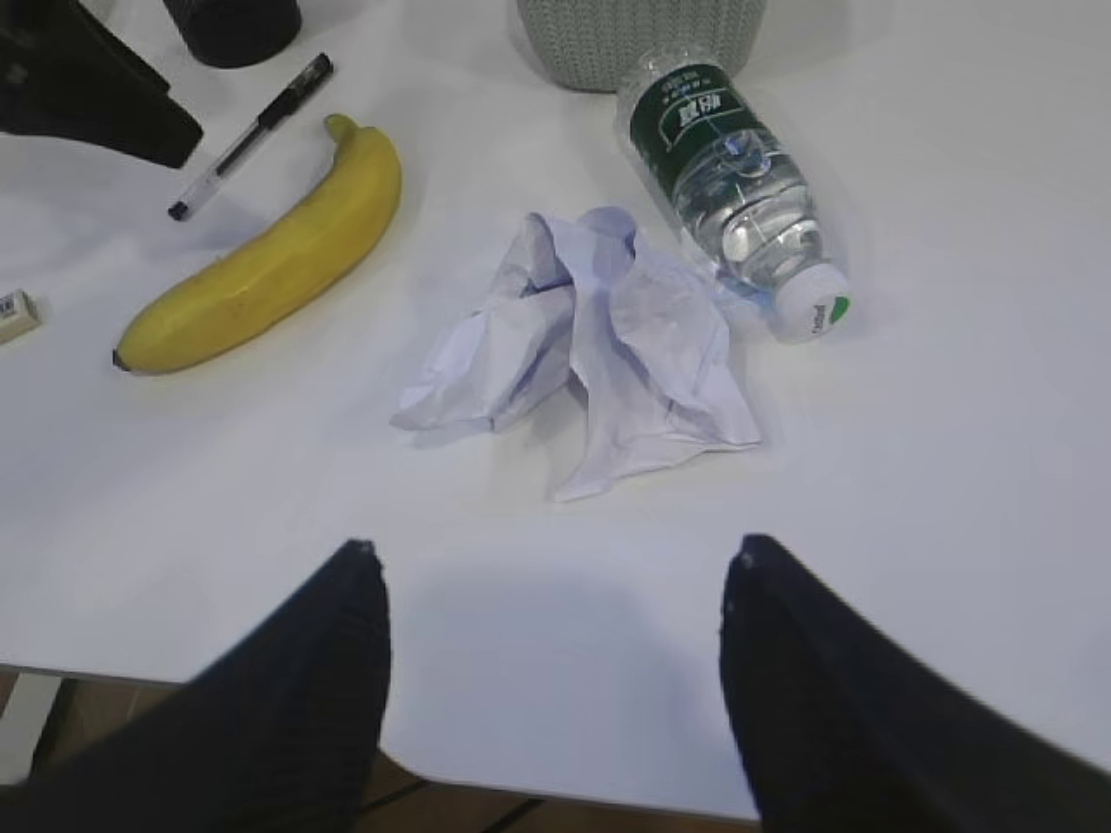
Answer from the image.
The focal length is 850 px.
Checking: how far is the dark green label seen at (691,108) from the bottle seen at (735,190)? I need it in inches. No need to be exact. 2 in
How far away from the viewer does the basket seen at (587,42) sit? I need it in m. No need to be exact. 0.48 m
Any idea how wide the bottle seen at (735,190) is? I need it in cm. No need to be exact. 6 cm
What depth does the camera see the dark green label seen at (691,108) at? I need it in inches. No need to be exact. 16 in
